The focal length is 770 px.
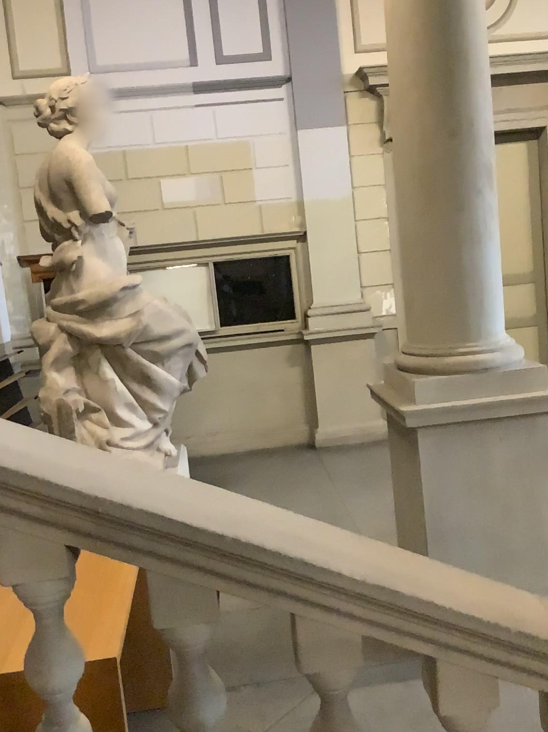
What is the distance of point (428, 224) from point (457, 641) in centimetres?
281

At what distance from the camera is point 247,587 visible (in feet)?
4.91

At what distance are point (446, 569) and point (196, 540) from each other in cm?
55

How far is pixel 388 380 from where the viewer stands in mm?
4043

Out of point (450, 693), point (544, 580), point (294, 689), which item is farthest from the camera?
point (544, 580)

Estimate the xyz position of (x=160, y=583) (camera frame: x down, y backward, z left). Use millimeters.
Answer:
(415, -1495, 217)

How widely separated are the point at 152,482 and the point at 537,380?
2967mm

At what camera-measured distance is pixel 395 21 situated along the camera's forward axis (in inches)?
151

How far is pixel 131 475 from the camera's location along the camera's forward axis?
1538 millimetres

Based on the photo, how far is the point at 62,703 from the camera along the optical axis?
1525mm

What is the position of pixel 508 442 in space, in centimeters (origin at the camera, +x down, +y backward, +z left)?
(40, -404, -123)

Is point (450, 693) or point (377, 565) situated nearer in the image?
point (377, 565)

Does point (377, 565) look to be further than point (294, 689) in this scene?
No

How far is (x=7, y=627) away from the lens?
251 cm

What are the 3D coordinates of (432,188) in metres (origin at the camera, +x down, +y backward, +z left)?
(-0.92, -3.96, -0.82)

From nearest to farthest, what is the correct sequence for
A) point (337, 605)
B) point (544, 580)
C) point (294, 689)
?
point (337, 605) < point (294, 689) < point (544, 580)

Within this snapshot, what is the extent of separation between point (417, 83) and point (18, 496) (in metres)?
3.20

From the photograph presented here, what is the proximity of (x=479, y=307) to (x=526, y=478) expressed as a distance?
3.10 feet

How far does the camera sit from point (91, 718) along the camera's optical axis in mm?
2137

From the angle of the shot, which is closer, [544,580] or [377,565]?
[377,565]

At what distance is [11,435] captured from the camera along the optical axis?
152 cm

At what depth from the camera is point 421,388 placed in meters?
3.95

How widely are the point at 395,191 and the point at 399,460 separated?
1401mm
